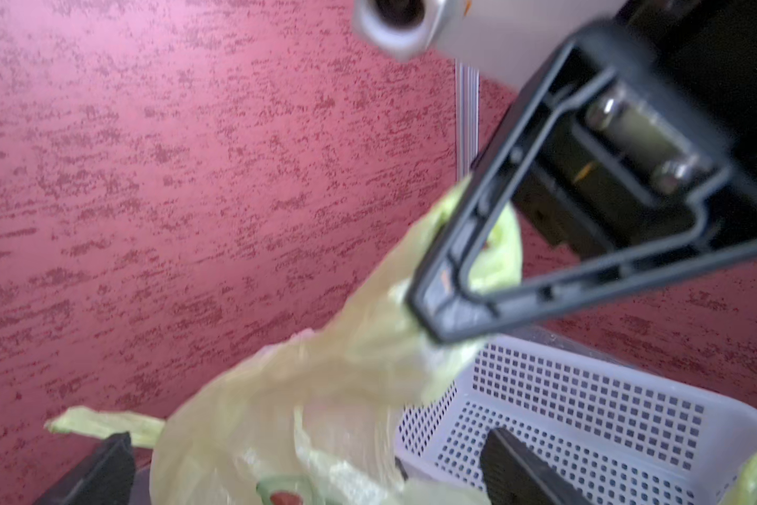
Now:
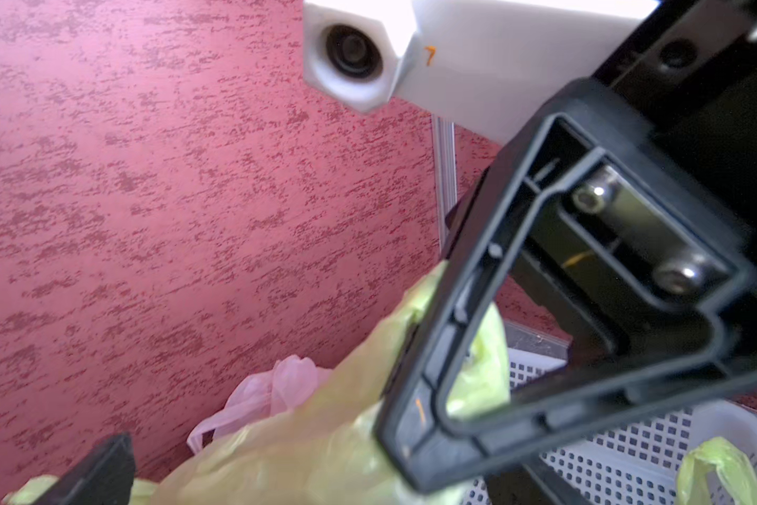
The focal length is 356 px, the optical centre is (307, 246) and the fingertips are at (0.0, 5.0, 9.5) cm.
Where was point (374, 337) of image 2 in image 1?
[407, 239]
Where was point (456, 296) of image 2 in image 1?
[479, 196]
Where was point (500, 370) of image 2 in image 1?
[514, 257]
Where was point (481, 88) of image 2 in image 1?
[510, 36]
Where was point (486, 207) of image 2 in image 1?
[508, 125]
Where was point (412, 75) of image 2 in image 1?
[449, 26]
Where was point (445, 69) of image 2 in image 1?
[479, 19]
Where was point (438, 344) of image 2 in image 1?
[462, 231]
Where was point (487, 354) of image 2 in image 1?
[503, 242]
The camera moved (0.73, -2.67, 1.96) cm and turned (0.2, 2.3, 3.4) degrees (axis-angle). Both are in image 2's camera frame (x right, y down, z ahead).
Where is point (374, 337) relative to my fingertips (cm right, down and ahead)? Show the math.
Match in image 1: (407, 239)
Lens distortion: small
Corrected for the turn = (407, 239) rotated by (-0.2, -2.3, -3.4) degrees = (391, 235)
Parallax in y = 235 - 337 = -102 px
Pixels from centre = 235 - 246 = -11 px
Depth = (focal length × move down - pixels from centre × move ahead) / parallax = (356 × (-2.67) - (-11) × 1.96) / (-102) = (-950.52 - (-21.56)) / (-102) = -928.96 / (-102) = 9.1 cm
Right of the camera = (x - centre x) × depth / focal length = (374 - 307) × 9.1 / 356 = 1.7 cm
Down from the camera = (y - centre y) × depth / focal length = (337 - 246) × 9.1 / 356 = 2.3 cm
From the fingertips = (right, down, depth) - fingertips = (1.7, 2.3, 9.1) - (0.0, 5.0, 9.5) = (1.7, -2.7, -0.4) cm
Would the fingertips close on that exact spot? no
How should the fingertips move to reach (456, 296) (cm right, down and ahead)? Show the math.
Match in image 1: (479, 196)
Lens distortion: small
Corrected for the turn = (479, 196) rotated by (-0.2, -2.3, -3.4) degrees = (458, 189)
Parallax in y = 189 - 296 = -107 px
Pixels from centre = 189 - 246 = -57 px
Depth = (focal length × move down - pixels from centre × move ahead) / parallax = (356 × (-2.67) - (-57) × 1.96) / (-107) = (-950.52 - (-111.72)) / (-107) = -838.8 / (-107) = 7.8 cm
Right of the camera = (x - centre x) × depth / focal length = (456 - 307) × 7.8 / 356 = 3.3 cm
Down from the camera = (y - centre y) × depth / focal length = (296 - 246) × 7.8 / 356 = 1.1 cm
From the fingertips = (right, down, depth) - fingertips = (3.3, 1.1, 7.8) - (0.0, 5.0, 9.5) = (3.3, -3.9, -1.7) cm
Would the fingertips close on that exact spot? no
